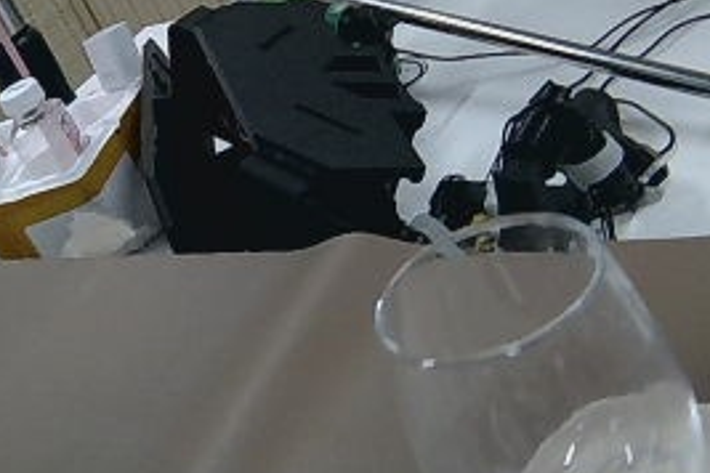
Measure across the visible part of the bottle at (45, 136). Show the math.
Actual span: about 9.1 cm
Endpoints: (14, 82), (63, 167)
Span in pixels = sqrt((63 - 14)^2 + (167 - 82)^2) = 98 px
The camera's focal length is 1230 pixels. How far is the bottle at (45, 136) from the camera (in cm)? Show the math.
Distance from the camera = focal length * actual span / span in pixels = 1230 * 9.1 / 98 = 114.2 cm
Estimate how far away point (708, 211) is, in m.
0.815
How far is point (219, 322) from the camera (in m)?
0.777
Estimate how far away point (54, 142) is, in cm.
115.7
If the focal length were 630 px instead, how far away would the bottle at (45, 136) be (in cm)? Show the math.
Distance from the camera = focal length * actual span / span in pixels = 630 * 9.1 / 98 = 58.5 cm
